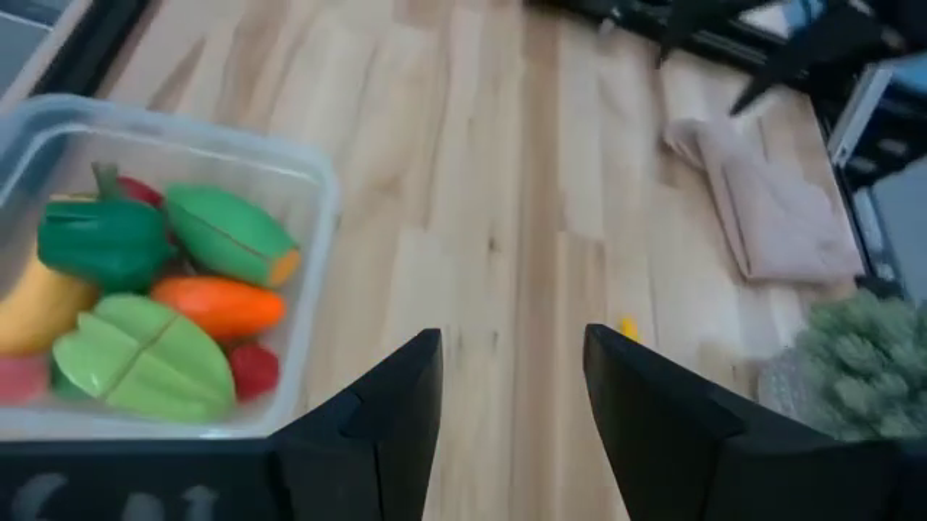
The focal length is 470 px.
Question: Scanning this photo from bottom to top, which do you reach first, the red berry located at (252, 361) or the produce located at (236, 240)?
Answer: the red berry

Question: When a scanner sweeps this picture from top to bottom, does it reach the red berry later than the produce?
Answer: yes

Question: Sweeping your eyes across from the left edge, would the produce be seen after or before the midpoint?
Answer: before

